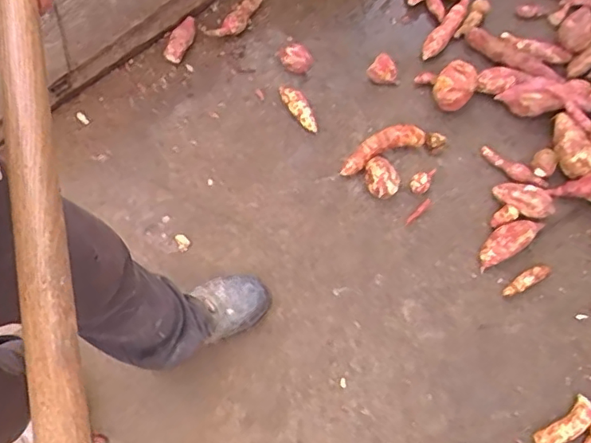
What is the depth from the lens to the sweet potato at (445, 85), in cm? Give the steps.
Opposite edges: (424, 72), (460, 108)
Actual size across the view: about 10.8 cm
Apparent size = sqrt((460 - 424)^2 + (108 - 72)^2) = 51 px
Focal length: about 570 px
Depth = focal length * actual size / apparent size = 570 * 10.8 / 51 = 120.7 cm
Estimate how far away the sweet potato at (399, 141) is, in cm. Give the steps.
Opposite edges: (339, 171), (445, 137)
Actual size across the view: about 24.1 cm
Apparent size = sqrt((445 - 339)^2 + (171 - 137)^2) = 111 px
Depth = focal length * actual size / apparent size = 570 * 24.1 / 111 = 123.8 cm
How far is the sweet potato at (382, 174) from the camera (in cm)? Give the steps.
Opposite edges: (379, 155), (379, 198)
Actual size across the view: about 9.2 cm
Apparent size = 198 - 155 = 43 px
Depth = focal length * actual size / apparent size = 570 * 9.2 / 43 = 122.0 cm
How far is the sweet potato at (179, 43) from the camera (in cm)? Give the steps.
Opposite edges: (194, 18), (167, 60)
Actual size across the view: about 11.8 cm
Apparent size = sqrt((194 - 167)^2 + (60 - 18)^2) = 50 px
Depth = focal length * actual size / apparent size = 570 * 11.8 / 50 = 134.5 cm
